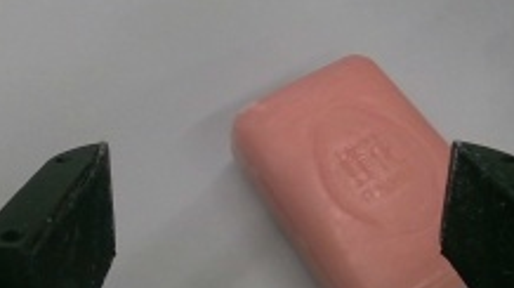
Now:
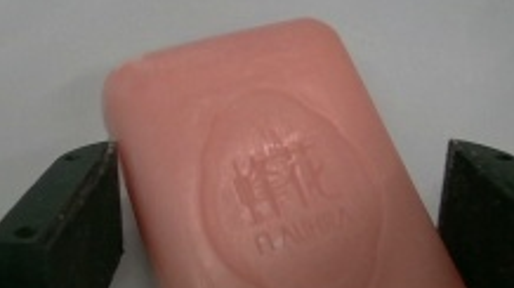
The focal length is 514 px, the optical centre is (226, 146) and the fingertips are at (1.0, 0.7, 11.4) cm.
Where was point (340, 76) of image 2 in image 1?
[391, 90]
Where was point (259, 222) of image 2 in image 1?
[362, 185]
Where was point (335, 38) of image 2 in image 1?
[375, 66]
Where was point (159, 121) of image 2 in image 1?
[282, 134]
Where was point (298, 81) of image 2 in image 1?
[359, 96]
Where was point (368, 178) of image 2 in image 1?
[421, 146]
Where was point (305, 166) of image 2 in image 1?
[379, 146]
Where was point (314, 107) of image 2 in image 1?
[374, 110]
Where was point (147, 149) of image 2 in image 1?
[277, 158]
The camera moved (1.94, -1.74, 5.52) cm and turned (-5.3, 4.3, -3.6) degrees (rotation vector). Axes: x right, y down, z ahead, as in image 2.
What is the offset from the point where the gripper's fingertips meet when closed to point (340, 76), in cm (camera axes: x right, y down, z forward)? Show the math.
Match in image 1: (391, 90)
Lens distortion: small, but the shift is too small to rely on once the turn is undone
Depth by eye ≈ 10.5 cm
Right of the camera = (x − centre x) × depth ÷ focal length = (340 − 226) × 10.5 ÷ 514 = 2.3 cm
Down from the camera = (y − centre y) × depth ÷ focal length = (76 − 146) × 10.5 ÷ 514 = -1.4 cm
From the fingertips = (right, down, depth) − fingertips = (2.3, -1.4, 10.5) − (1.0, 0.7, 11.4) = (1.3, -2.1, -0.9) cm
Would the fingertips close on that exact spot? no
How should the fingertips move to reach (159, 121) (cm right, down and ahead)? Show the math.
Match in image 1: (282, 134)
Lens distortion: small
Without the rotation = (282, 134) rotated by (5.3, -4.3, 3.6) degrees = (246, 89)
Disparity in x = 246 − 159 = 87 px
Pixels from centre = 246 − 226 = 20 px
Depth = (focal length × move right − pixels from centre × move ahead) ÷ disparity = (514 × 1.94 − 20 × 5.52) ÷ 87 = (997.16 − 110.4) ÷ 87 = 886.76 ÷ 87 = 10.2 cm
Right of the camera = (x − centre x) × depth ÷ focal length = (159 − 226) × 10.2 ÷ 514 = -1.3 cm
Down from the camera = (y − centre y) × depth ÷ focal length = (121 − 146) × 10.2 ÷ 514 = -0.5 cm
From the fingertips = (right, down, depth) − fingertips = (-1.3, -0.5, 10.2) − (1.0, 0.7, 11.4) = (-2.3, -1.2, -1.2) cm
Would the fingertips close on that exact spot? maybe
